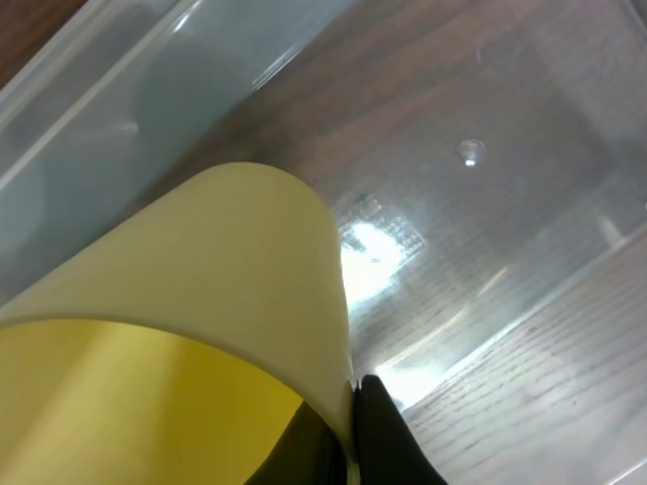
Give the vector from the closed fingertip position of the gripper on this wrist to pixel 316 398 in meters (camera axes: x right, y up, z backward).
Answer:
(-0.004, 0.008, 0.021)

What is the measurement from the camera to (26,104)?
19.0cm

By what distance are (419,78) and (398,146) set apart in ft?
0.096

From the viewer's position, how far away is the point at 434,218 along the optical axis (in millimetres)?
196

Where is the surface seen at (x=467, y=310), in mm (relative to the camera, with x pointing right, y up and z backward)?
(68, -32, -205)

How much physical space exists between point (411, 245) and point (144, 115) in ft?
0.425

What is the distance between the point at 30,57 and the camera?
186 mm

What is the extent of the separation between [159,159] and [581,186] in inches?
7.38

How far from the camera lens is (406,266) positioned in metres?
0.201

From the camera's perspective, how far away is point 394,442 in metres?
0.064

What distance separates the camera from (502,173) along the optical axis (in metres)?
0.191

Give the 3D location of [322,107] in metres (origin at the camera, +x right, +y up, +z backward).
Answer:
(0.000, 0.058, -0.187)

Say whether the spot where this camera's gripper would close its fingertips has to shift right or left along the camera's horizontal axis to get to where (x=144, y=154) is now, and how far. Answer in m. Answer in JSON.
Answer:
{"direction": "left", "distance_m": 0.080}

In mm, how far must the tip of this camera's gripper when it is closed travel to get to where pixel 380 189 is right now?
116

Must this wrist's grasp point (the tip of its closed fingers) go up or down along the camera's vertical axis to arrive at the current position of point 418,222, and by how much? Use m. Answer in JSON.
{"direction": "up", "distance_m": 0.043}

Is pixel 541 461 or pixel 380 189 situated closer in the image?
pixel 380 189

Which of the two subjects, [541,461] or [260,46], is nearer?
[260,46]

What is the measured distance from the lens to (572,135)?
186mm

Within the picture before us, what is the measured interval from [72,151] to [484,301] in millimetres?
197

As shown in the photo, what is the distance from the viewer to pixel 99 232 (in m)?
0.201

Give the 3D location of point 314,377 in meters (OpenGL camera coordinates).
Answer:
(-0.001, -0.023, -0.073)

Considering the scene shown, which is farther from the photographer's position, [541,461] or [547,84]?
[541,461]

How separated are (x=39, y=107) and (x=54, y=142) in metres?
0.015

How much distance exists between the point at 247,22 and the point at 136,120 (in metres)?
0.063

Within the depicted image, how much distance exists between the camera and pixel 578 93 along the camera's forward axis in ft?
0.599
